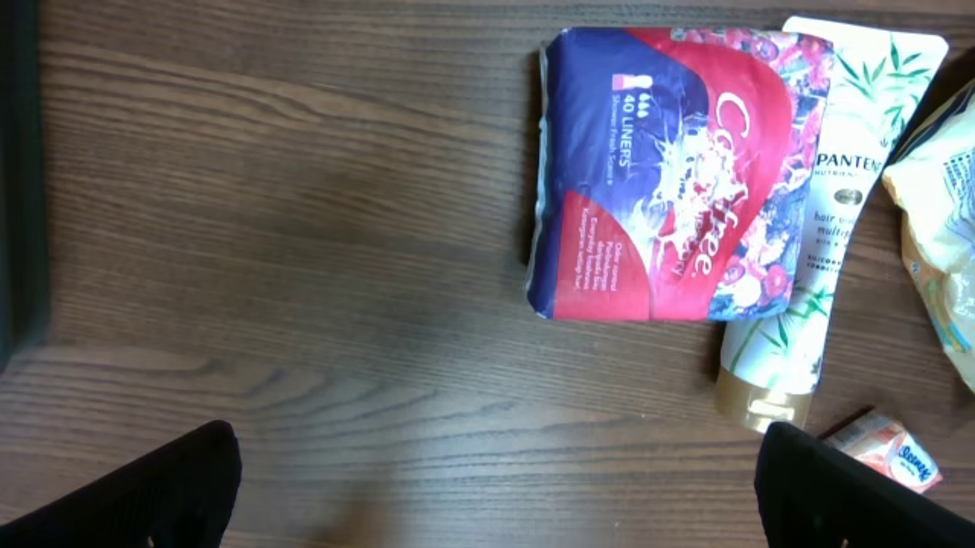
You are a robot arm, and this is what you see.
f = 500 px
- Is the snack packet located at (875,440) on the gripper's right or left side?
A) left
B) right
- B
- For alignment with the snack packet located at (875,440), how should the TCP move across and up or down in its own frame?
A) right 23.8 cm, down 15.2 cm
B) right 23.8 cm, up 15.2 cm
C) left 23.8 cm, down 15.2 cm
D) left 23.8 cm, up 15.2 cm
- A
